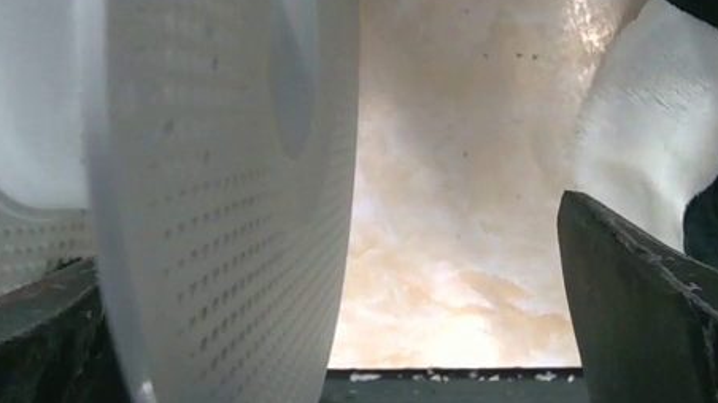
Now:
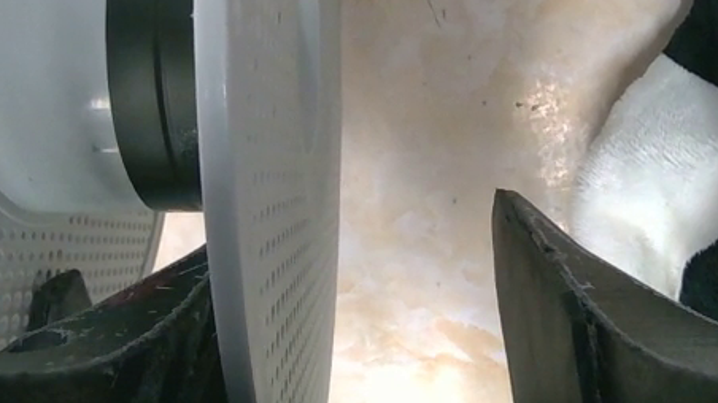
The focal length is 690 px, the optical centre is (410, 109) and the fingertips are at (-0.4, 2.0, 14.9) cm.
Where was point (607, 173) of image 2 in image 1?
[603, 119]
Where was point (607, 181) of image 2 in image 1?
[603, 127]
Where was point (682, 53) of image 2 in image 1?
out of view
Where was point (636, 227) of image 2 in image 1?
[638, 172]
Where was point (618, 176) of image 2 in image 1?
[614, 122]
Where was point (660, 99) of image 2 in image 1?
[652, 40]
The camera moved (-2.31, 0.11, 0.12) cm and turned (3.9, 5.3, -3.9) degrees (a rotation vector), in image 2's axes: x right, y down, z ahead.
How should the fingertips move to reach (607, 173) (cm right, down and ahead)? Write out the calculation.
Same point in image 1: (603, 119)
Lens distortion: small
Without the rotation = (603, 119) rotated by (-3.9, -5.3, 3.9) degrees = (534, 176)
Disparity in x = 534 - 607 = -73 px
Pixels from centre = 534 - 410 = 124 px
Depth = (focal length * move right - pixels from centre * move ahead) / disparity = (690 * (-2.31) - 124 * 0.12) / (-73) = (-1593.9 - 14.88) / (-73) = -1608.78 / (-73) = 22.0 cm
Right of the camera = (x - centre x) * depth / focal length = (607 - 410) * 22.0 / 690 = 6.3 cm
Down from the camera = (y - centre y) * depth / focal length = (173 - 109) * 22.0 / 690 = 2.0 cm
Offset = (right, down, depth) - fingertips = (6.3, 2.0, 22.0) - (-0.4, 2.0, 14.9) = (6.7, 0.0, 7.1) cm
Between the fingers? no
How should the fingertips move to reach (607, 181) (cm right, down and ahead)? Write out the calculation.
Same point in image 1: (603, 127)
Lens distortion: small
Without the rotation = (603, 127) rotated by (-3.9, -5.3, 3.9) degrees = (533, 184)
Disparity in x = 533 - 607 = -74 px
Pixels from centre = 533 - 410 = 123 px
Depth = (focal length * move right - pixels from centre * move ahead) / disparity = (690 * (-2.31) - 123 * 0.12) / (-74) = (-1593.9 - 14.76) / (-74) = -1608.66 / (-74) = 21.7 cm
Right of the camera = (x - centre x) * depth / focal length = (607 - 410) * 21.7 / 690 = 6.2 cm
Down from the camera = (y - centre y) * depth / focal length = (181 - 109) * 21.7 / 690 = 2.3 cm
Offset = (right, down, depth) - fingertips = (6.2, 2.3, 21.7) - (-0.4, 2.0, 14.9) = (6.6, 0.3, 6.8) cm
Between the fingers? no
